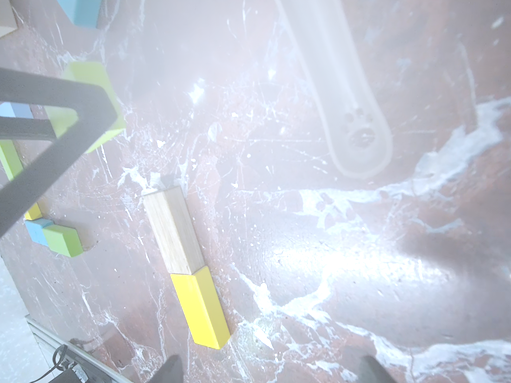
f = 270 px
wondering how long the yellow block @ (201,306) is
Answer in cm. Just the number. 6.0
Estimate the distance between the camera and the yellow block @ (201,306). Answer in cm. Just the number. 20.0
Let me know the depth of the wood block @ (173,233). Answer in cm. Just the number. 18.9
